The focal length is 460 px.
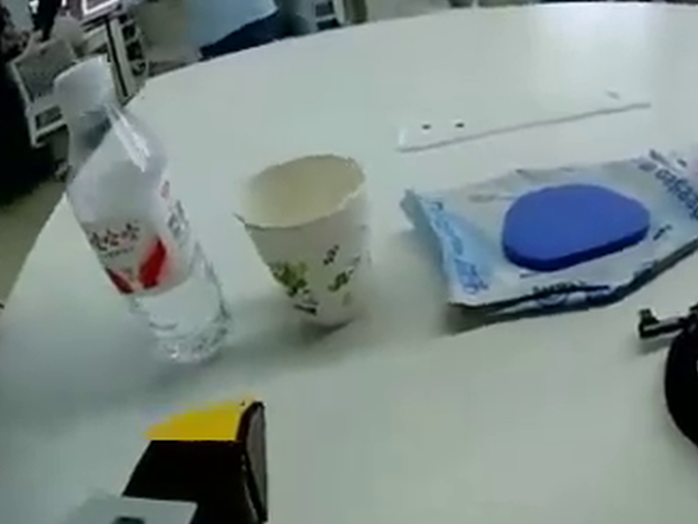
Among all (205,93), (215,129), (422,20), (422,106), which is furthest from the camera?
(422,20)

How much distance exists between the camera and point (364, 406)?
227 millimetres

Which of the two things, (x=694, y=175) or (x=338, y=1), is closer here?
(x=694, y=175)

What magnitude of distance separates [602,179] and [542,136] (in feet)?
0.330

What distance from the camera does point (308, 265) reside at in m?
0.233

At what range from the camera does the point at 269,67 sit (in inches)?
28.60

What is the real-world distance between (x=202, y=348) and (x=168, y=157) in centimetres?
33.2

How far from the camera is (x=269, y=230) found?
0.218 m

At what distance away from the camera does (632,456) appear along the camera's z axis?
165mm

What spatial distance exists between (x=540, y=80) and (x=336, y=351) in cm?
43.8

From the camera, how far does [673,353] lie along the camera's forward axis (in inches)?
7.31

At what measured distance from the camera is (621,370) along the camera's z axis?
20.0 centimetres

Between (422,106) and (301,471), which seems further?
(422,106)

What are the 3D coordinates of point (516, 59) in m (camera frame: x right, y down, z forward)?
(0.227, -0.291, 0.570)

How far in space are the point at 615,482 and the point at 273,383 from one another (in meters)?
0.181

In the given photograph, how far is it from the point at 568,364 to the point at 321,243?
0.461 feet

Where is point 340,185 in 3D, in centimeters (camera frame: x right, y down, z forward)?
(-0.5, -4.2, 25.4)

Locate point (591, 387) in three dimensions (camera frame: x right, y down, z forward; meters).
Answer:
(0.117, 0.067, 0.199)

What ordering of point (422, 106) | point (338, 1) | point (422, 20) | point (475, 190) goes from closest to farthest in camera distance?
point (475, 190)
point (422, 106)
point (422, 20)
point (338, 1)

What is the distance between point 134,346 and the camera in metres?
0.294

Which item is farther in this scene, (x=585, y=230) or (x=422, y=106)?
(x=422, y=106)

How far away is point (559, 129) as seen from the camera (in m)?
0.395

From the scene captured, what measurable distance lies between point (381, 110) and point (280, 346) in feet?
1.059
